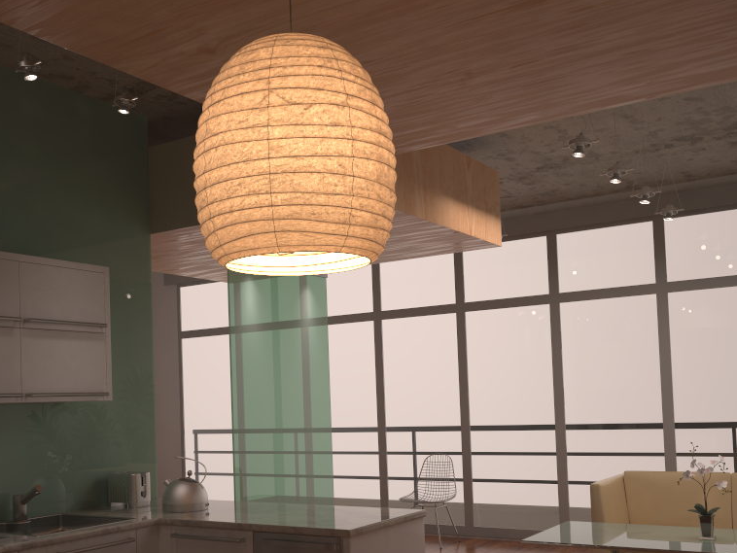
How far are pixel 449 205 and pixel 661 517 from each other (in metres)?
3.08

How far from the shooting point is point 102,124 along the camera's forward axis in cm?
536

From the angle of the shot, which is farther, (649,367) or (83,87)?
(649,367)

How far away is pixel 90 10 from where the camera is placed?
2.88 meters

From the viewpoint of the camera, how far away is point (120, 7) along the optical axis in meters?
2.87

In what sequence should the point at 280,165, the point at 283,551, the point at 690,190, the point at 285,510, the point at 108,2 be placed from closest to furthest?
the point at 280,165 → the point at 108,2 → the point at 283,551 → the point at 285,510 → the point at 690,190

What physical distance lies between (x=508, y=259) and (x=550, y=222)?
1.89ft

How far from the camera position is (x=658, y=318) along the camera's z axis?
26.9 ft

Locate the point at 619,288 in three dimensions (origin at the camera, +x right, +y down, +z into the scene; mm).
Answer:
(2402, 125, 8429)

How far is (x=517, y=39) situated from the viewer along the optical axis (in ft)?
10.9

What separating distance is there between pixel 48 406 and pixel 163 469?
22.4 feet

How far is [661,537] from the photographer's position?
210 inches

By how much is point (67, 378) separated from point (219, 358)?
21.4 feet

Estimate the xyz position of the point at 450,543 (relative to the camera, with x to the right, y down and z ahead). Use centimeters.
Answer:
(84, 271, 856)

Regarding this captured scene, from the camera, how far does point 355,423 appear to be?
976 cm

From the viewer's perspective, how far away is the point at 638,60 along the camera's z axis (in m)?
3.59

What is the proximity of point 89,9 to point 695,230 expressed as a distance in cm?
658

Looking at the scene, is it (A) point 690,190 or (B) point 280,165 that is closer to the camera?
(B) point 280,165

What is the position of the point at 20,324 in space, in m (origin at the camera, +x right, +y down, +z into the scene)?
(-1.73, 0.23, 4.19)

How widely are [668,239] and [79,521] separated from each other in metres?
5.98

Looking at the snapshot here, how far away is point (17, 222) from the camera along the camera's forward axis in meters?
4.71

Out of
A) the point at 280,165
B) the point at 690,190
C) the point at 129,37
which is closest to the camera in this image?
the point at 280,165

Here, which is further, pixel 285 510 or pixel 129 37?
pixel 285 510
